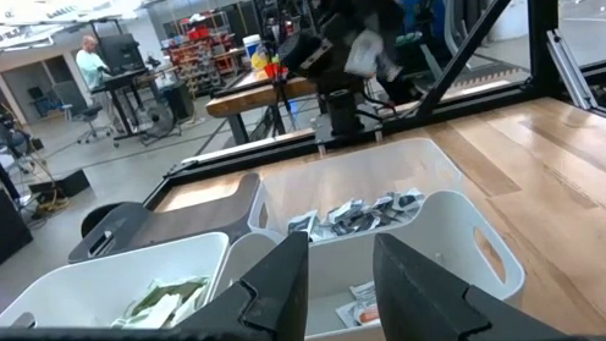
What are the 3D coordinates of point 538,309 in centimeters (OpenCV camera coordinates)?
(17.8, 10.5, 28.8)

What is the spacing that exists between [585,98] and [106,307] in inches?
29.48

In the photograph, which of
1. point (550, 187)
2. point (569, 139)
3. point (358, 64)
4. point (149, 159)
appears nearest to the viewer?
point (358, 64)

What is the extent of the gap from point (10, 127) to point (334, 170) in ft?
13.663

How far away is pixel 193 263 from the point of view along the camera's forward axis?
37.5 cm

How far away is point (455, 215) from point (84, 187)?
419.3 cm

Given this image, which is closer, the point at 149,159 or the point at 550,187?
the point at 550,187

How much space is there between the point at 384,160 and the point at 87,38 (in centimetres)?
459.2

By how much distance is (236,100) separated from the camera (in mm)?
1690

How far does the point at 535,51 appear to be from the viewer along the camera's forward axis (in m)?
0.712

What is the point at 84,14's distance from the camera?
4.252 meters

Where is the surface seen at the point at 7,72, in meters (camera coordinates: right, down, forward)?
(-3.206, -1.061, 4.382)

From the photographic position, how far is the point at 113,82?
4.275m

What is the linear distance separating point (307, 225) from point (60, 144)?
16.224 feet

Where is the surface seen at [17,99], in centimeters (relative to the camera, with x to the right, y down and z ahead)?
(-313.9, -77.8, 442.3)

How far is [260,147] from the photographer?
0.896 meters

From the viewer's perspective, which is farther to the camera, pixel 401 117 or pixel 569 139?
pixel 401 117

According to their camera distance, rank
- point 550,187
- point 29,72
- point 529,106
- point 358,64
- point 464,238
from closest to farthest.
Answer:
point 464,238 → point 358,64 → point 550,187 → point 529,106 → point 29,72

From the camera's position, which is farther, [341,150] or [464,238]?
[341,150]

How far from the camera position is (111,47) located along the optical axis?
4331 millimetres

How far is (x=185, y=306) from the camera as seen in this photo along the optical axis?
13.14 inches

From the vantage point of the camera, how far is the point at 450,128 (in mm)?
719

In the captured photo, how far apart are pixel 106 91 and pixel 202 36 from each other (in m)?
1.182
